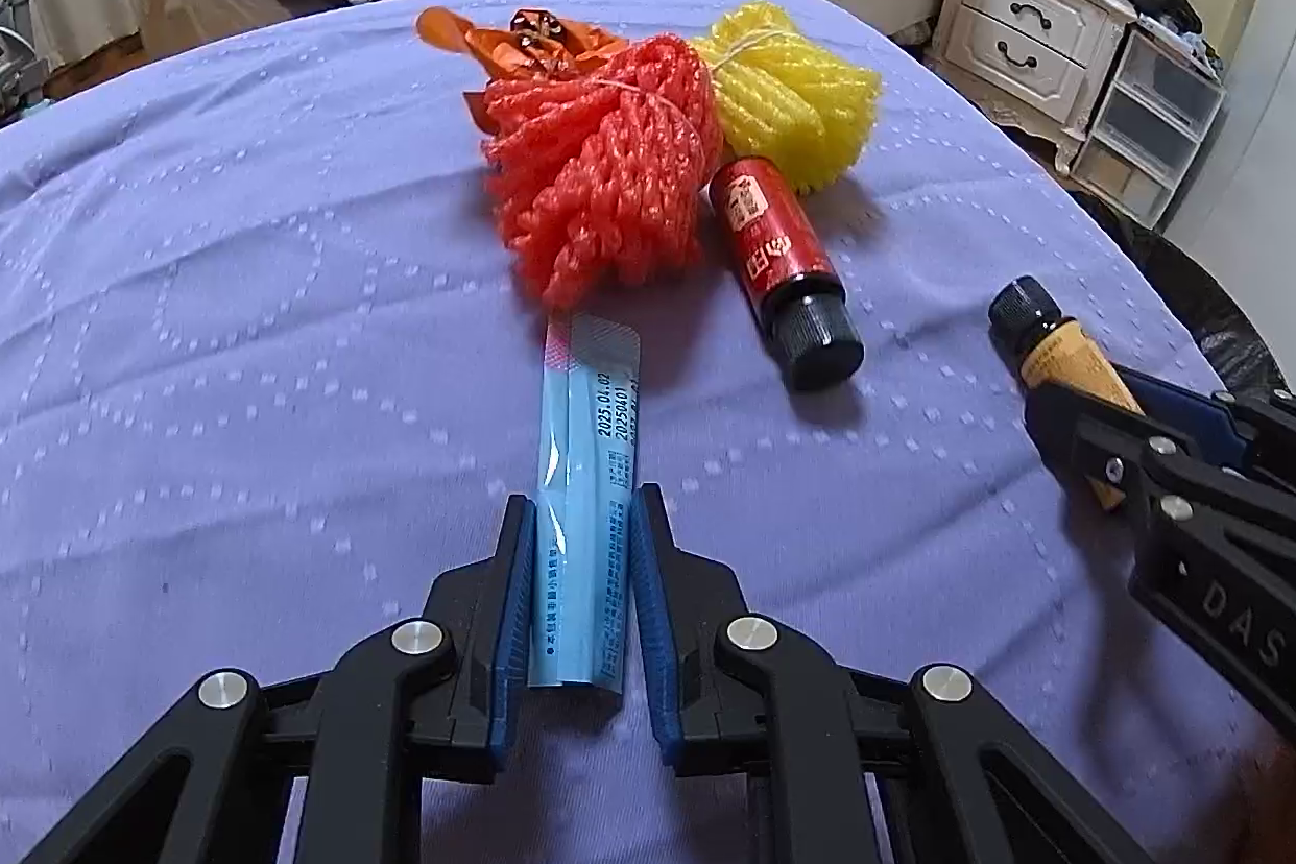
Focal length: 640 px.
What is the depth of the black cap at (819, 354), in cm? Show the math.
True size ≈ 2.2 cm
Opposite edges: (796, 299), (833, 384)
Apparent size = sqrt((833 - 796)^2 + (384 - 299)^2) = 93 px
Depth = focal length * true size / apparent size = 640 * 2.2 / 93 = 15.1 cm
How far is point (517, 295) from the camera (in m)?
0.169
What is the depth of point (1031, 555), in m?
0.119
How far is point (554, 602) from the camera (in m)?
0.109
